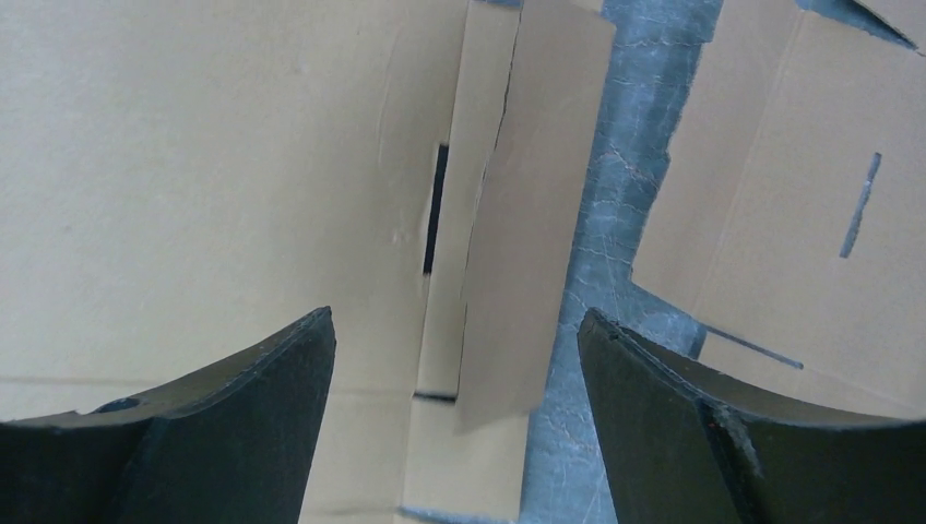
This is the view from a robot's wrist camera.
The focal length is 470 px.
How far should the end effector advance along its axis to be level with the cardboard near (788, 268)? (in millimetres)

71 mm.

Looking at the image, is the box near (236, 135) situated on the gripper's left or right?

Left.

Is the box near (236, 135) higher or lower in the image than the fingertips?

Higher.

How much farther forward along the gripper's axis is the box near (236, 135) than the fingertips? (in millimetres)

120 mm.

